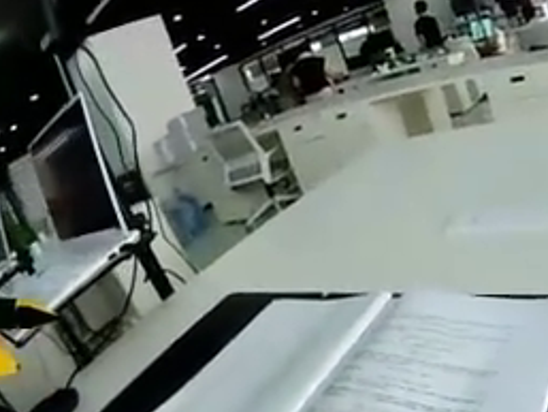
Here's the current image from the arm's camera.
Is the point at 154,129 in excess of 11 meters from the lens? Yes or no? No
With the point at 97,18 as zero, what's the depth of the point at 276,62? The depth offset of the point at 276,62 relative to the point at 97,18 is 1.26 meters.
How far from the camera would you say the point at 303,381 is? The distance from the camera to the point at 303,381 is 0.36 meters.
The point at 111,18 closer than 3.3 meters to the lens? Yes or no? No
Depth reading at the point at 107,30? The camera is separated from the point at 107,30 by 4.42 meters.
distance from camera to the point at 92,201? The point at 92,201 lies at roughly 0.72 meters from the camera.
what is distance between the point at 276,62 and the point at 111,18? The distance from the point at 276,62 to the point at 111,18 is 2.15 meters.
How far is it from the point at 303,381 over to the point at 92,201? In the real scene, the point at 303,381 and the point at 92,201 are separated by 0.51 meters, point to point.
